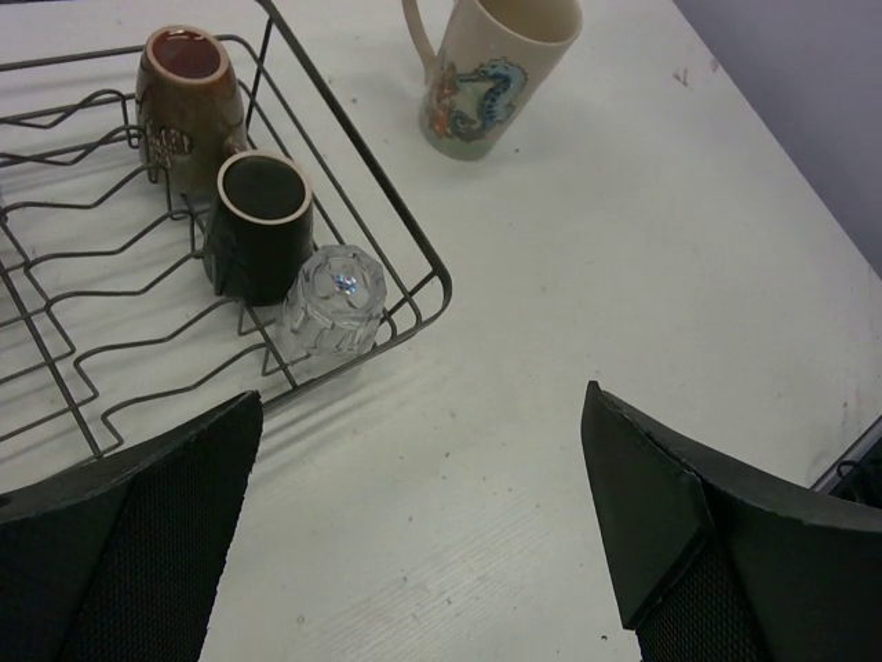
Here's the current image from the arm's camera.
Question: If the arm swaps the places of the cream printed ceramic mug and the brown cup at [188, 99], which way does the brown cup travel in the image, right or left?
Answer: Right

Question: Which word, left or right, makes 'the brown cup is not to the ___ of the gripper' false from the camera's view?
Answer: Left

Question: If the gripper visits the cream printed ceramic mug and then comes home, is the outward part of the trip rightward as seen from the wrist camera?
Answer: Yes

